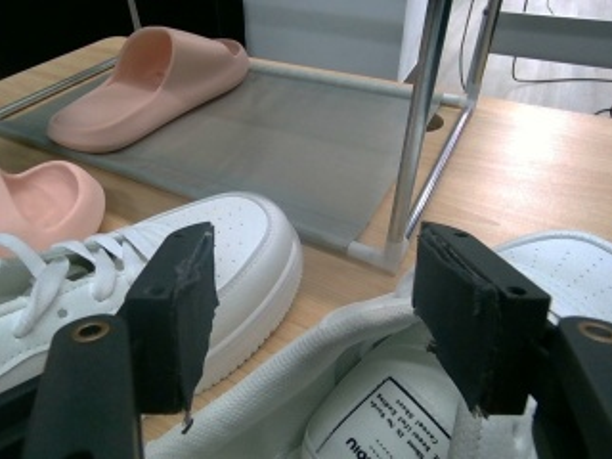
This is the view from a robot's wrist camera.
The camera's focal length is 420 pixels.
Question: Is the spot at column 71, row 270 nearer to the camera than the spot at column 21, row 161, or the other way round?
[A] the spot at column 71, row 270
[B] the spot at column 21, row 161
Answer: [A]

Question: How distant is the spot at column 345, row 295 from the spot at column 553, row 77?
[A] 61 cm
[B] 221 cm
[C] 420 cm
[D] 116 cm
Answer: [B]

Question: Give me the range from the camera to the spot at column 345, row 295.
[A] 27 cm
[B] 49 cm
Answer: [A]

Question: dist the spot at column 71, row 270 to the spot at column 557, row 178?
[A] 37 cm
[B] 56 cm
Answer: [A]

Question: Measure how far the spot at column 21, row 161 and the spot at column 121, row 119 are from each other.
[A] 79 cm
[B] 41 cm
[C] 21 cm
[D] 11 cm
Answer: [D]

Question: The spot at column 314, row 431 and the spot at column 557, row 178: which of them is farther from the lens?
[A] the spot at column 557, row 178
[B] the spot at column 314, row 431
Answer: [A]

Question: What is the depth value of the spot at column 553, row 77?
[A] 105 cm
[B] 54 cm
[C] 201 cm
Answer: [C]

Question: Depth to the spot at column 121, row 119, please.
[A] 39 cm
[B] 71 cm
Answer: [A]

